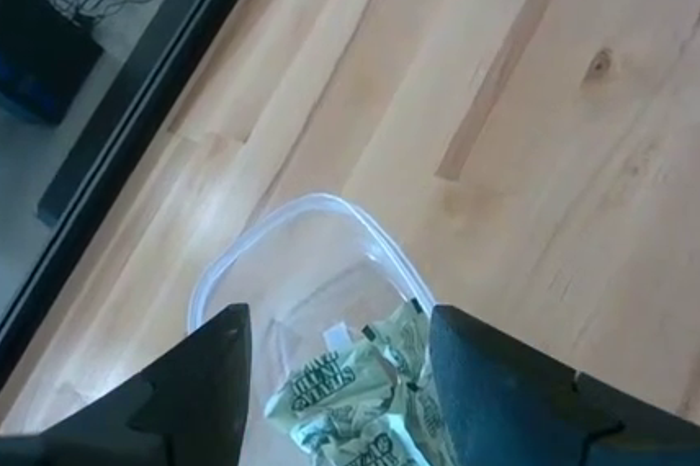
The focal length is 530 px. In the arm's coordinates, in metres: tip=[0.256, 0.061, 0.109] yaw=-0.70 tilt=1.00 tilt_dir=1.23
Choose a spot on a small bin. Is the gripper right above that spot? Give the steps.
Small bin: pixel (316, 268)
Spot straight below the gripper: (467, 429)
Error right in the image ≈ -0.059 m
Error up in the image ≈ 0.081 m
Image right, in the arm's axes = (cos(yaw), sin(yaw)) = (cos(-0.70), sin(-0.70)) = (0.765, -0.644)
Image up, in the arm's axes = (-sin(yaw), cos(yaw)) = (0.644, 0.765)
Move = error right · image right + error up · image up = -0.059 · (0.765, -0.644) + 0.081 · (0.644, 0.765) = (0.007, 0.100) m
Target = tip + move = (0.256, 0.061) + (0.007, 0.100) = (0.263, 0.161) m
Length of the move = √(0.007² + 0.100²) = 0.100 m
Lined up (within 0.02 m)? 0.100 ≥ 0.02, so no
